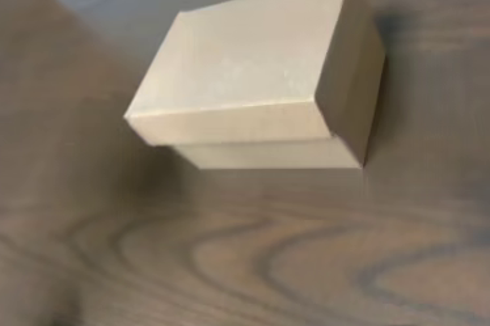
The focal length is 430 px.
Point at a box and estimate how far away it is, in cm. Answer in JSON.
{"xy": [257, 94], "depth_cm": 31.6}
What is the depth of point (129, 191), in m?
0.512
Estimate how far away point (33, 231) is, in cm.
57.1
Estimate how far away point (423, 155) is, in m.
0.355
